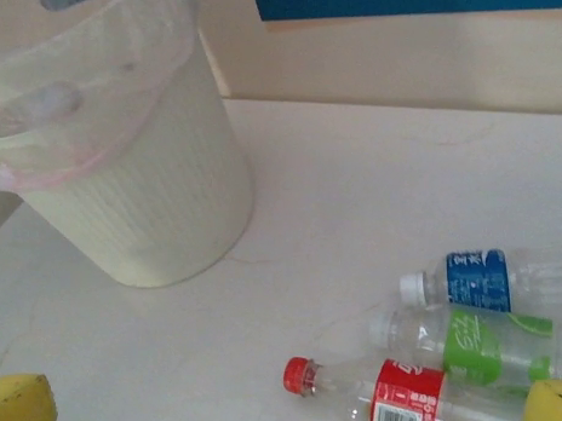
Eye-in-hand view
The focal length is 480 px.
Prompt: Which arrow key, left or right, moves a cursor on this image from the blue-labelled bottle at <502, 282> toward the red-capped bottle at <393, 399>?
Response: left

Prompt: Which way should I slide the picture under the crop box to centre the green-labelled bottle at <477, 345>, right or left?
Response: left

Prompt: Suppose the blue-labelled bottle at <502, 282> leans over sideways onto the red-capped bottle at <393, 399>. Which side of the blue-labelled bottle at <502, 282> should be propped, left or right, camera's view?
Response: left

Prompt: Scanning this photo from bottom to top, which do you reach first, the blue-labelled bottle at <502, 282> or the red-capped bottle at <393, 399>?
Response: the red-capped bottle

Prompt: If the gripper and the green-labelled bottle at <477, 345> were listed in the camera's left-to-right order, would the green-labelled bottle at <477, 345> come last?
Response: yes

